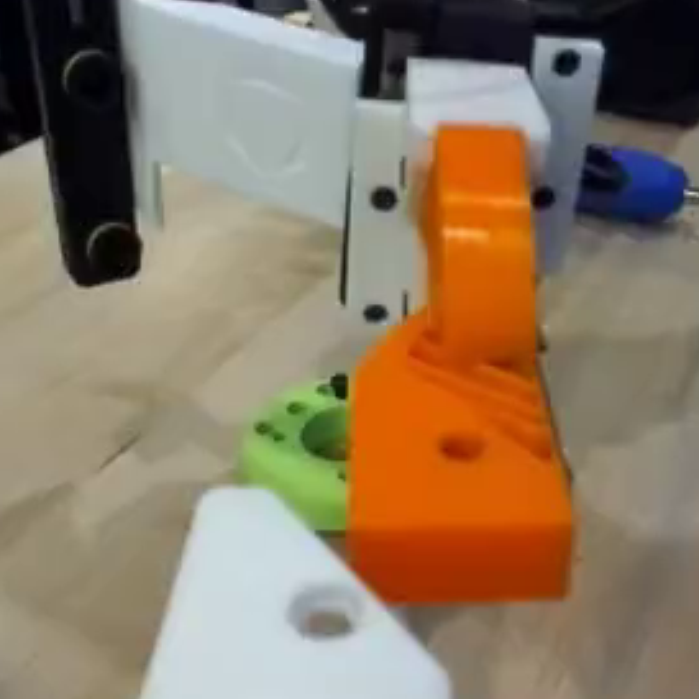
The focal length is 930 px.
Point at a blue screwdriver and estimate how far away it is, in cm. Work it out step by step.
Location: (656, 195)
Endpoints: (640, 224), (653, 153)
Apparent size = √((653 − 640)² + (224 − 153)²) = 72 px
Physical size ≈ 4.7 cm
Distance = focal length × physical size ÷ apparent size = 930 × 4.7 ÷ 72 = 60.7 cm
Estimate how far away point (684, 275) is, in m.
0.58
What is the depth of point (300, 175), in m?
0.30
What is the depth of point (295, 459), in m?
0.40
